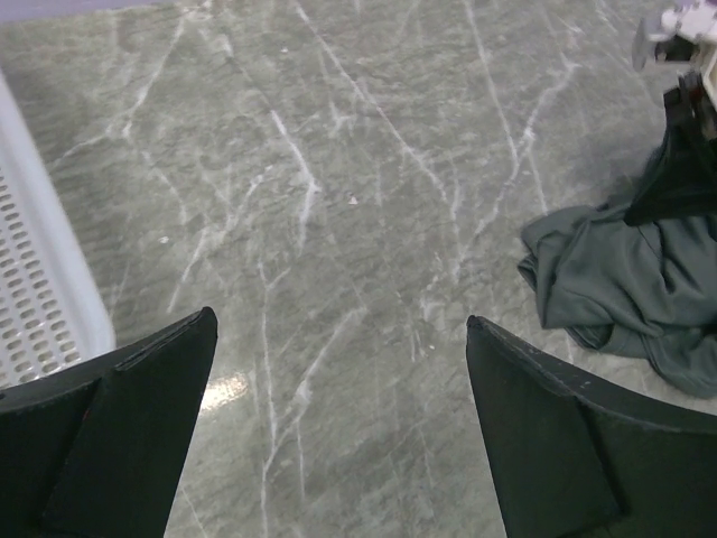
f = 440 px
The vector from the shirt at <616, 281> to the spot at pixel <342, 58> has a length of 37.1 centimetres.
The vector from the spot at pixel <621, 302> to the spot at pixel <264, 209> has a length of 34.8 centimetres.
The vector from the spot at pixel <380, 309> to the spot at pixel <193, 209> has a length of 19.3 centimetres.
The vector from the spot at pixel <320, 377> to the spot at pixel <86, 499> has a length of 29.4 centimetres.
As far as I can tell, the shirt at <616, 281> is 42.1 centimetres from the camera.
